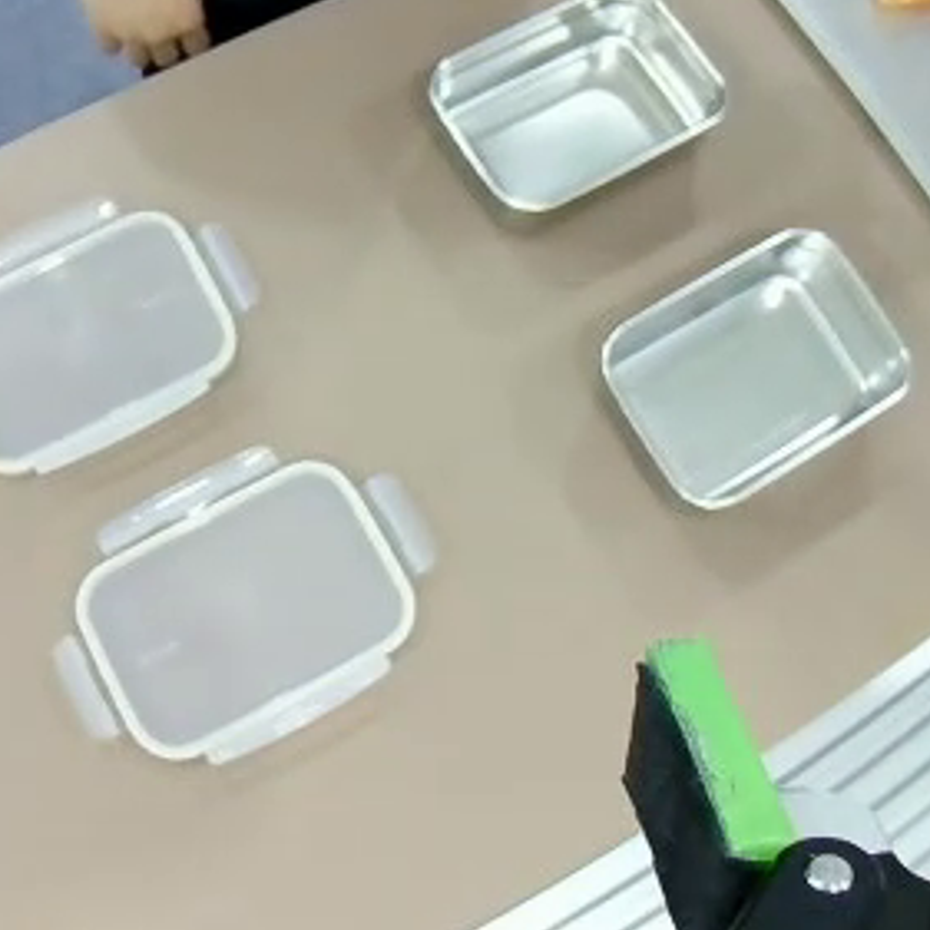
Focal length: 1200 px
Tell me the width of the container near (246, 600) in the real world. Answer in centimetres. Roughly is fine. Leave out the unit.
17
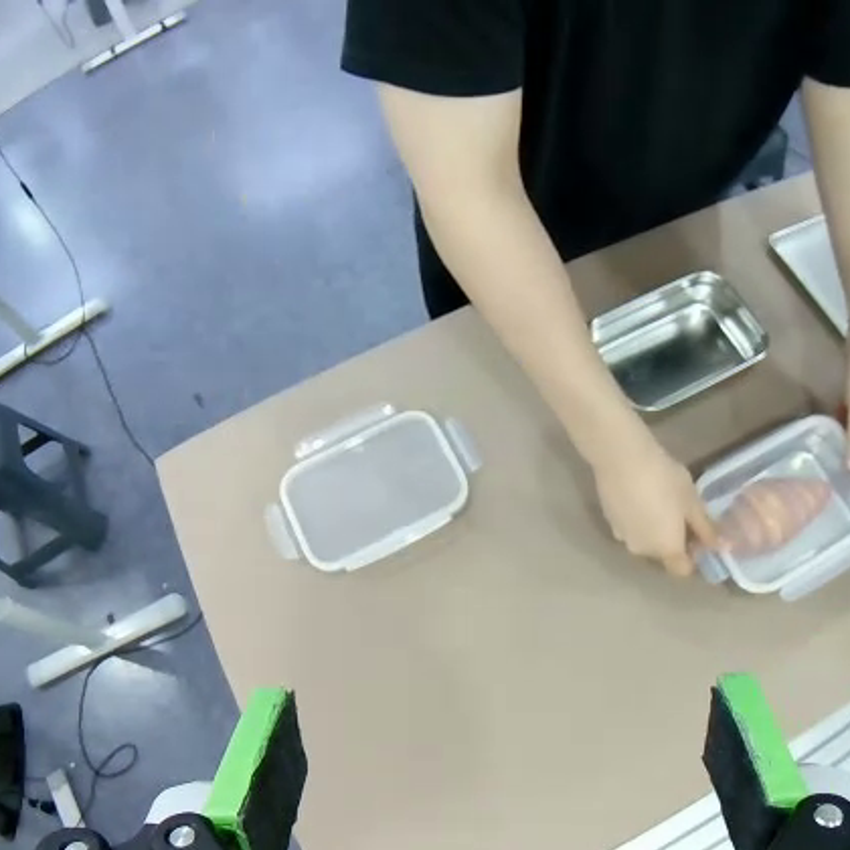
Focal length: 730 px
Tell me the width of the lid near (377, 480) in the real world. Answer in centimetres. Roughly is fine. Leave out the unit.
21
